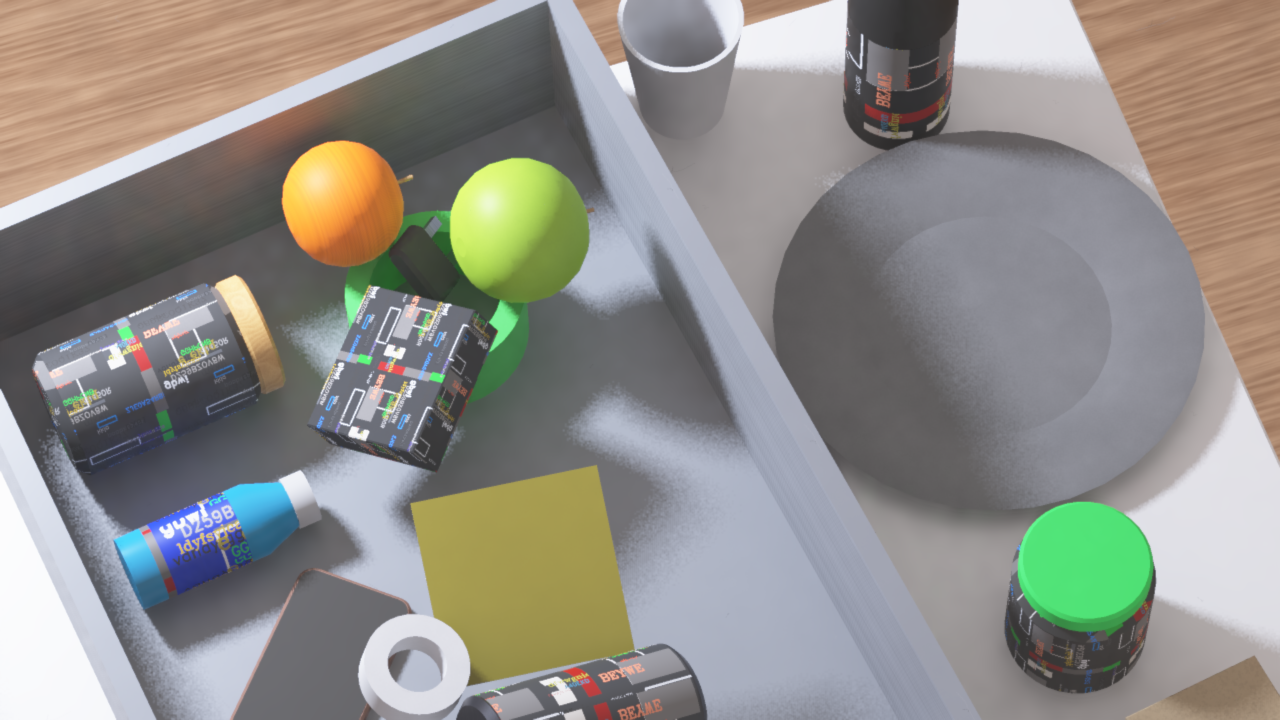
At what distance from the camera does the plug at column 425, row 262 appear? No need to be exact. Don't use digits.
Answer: Two hundred forty-eight centimetres.
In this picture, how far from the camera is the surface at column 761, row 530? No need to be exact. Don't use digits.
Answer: Two hundred forty-seven centimetres.
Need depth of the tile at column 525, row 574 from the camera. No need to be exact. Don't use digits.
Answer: Two hundred thirty-five centimetres.
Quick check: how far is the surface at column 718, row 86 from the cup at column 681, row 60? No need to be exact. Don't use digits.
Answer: Seven centimetres.
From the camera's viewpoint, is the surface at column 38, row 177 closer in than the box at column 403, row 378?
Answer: No.
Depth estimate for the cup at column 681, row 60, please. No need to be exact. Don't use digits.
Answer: Two hundred sixty-one centimetres.
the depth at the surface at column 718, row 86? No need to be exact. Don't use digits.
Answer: Two hundred fifty-four centimetres.
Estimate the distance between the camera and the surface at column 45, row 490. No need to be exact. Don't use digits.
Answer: Two hundred thirty-six centimetres.
